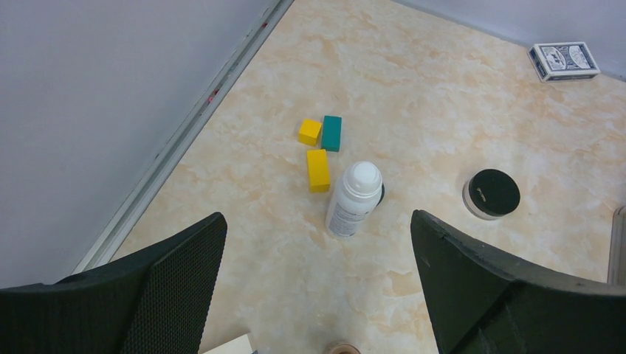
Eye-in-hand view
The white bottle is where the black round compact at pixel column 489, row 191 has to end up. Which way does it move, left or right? Left.
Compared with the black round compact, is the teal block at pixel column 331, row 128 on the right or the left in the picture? Left.
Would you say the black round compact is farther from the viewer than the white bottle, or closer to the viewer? Farther.
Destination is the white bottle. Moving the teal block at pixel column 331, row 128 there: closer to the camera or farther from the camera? Closer.
